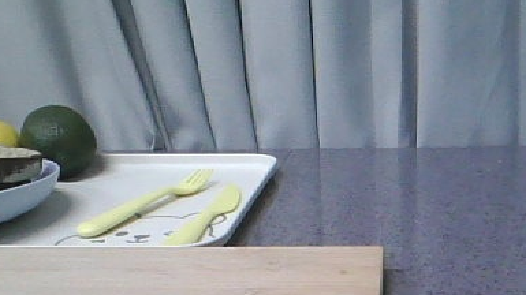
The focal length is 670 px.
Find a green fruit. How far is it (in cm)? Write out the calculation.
Position in the image: (60, 137)
Edge pixels: (29, 113), (92, 160)
Span in the image = √((92 - 29)² + (160 - 113)²) = 79 px
True span ≈ 7.3 cm
Distance from the camera = focal length · true span / span in the image = 670 · 7.3 / 79 = 61.9 cm
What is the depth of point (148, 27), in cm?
73.9
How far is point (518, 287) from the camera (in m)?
0.409
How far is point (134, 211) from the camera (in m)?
0.535
